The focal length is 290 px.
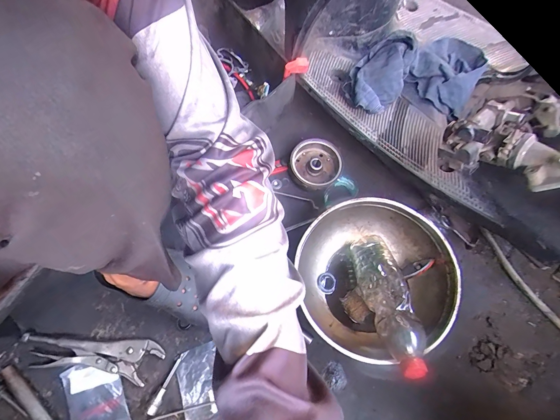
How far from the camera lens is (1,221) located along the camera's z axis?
0.147m

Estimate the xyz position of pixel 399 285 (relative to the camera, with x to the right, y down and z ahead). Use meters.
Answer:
(0.189, 0.118, 0.459)

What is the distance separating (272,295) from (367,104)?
0.424 metres

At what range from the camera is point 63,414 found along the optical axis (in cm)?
49.5

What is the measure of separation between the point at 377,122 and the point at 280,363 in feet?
1.520

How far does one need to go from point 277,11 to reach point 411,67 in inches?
15.98

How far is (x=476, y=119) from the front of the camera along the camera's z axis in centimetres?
35.6

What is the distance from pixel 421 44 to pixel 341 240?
414 millimetres

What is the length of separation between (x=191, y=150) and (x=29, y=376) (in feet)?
1.809

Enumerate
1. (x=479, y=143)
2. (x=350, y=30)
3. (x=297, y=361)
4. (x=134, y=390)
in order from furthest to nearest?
(x=350, y=30)
(x=134, y=390)
(x=479, y=143)
(x=297, y=361)

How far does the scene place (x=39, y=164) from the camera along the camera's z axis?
0.127 meters

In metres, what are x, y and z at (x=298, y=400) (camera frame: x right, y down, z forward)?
(0.011, 0.112, 0.171)

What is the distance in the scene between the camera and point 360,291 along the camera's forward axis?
0.501 meters

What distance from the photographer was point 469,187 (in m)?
0.473

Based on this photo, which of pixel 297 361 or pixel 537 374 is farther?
pixel 537 374

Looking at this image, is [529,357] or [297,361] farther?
[529,357]

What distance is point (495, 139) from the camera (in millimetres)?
356

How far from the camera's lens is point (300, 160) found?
2.101ft

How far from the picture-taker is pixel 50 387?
50.1 cm

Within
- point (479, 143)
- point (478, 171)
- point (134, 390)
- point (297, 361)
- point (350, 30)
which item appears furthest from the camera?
point (350, 30)

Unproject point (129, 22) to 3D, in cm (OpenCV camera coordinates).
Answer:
(-9.8, -12.2, 19.0)

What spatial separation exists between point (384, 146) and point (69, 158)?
48.0 centimetres
